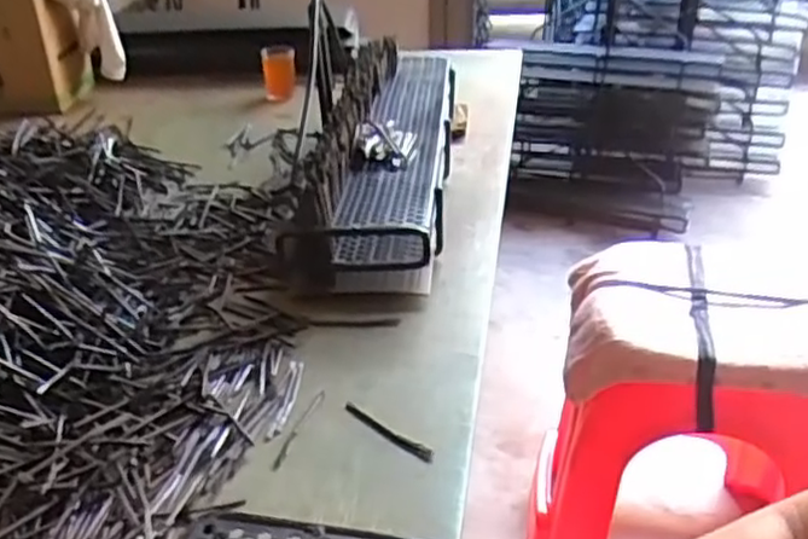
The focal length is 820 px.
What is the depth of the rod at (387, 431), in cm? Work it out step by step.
Edges: (344, 407), (433, 459)
Real span ≈ 8.1 cm
Apparent span = sqrt((433 - 344)^2 + (459 - 407)^2) = 103 px
Depth = focal length * real span / apparent span = 820 * 8.1 / 103 = 64.5 cm
